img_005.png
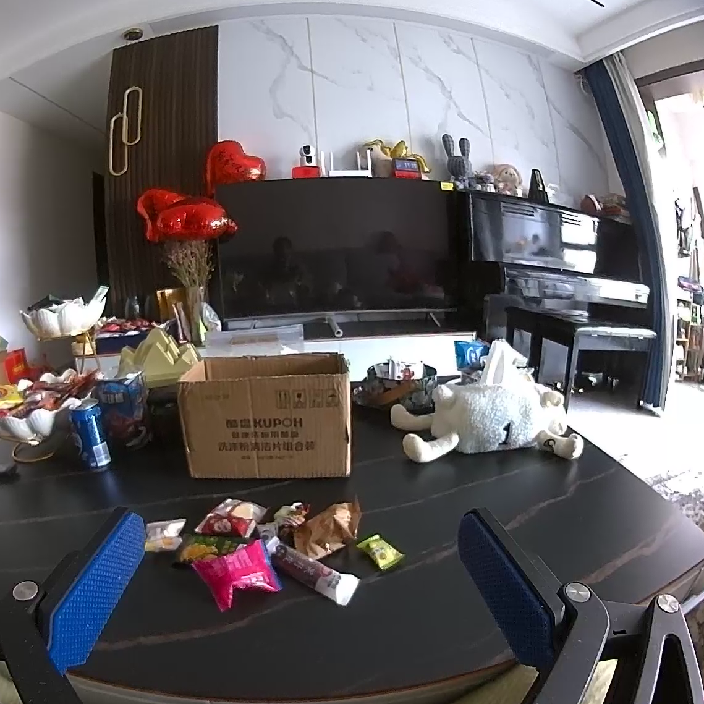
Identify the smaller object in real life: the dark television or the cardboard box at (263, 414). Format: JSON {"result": "cardboard box"}
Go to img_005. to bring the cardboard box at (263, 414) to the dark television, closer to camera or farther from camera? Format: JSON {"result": "farther"}
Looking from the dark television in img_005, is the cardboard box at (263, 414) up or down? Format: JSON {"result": "down"}
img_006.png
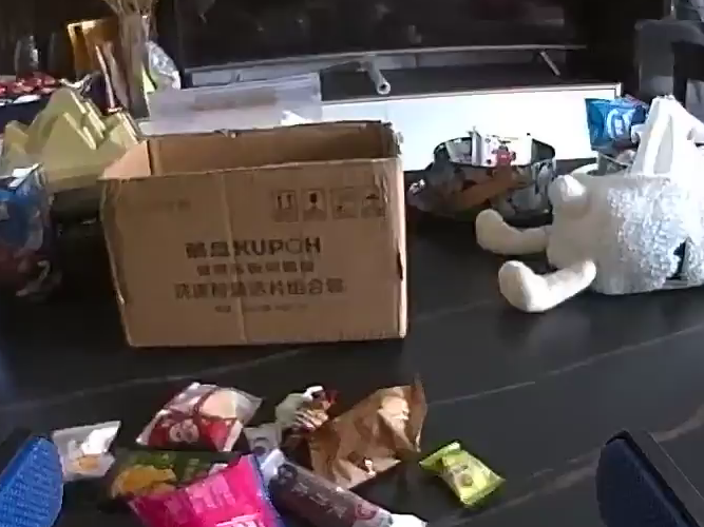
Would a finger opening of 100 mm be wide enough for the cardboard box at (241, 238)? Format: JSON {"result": false}
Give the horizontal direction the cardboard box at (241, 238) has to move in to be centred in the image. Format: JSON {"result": "right"}
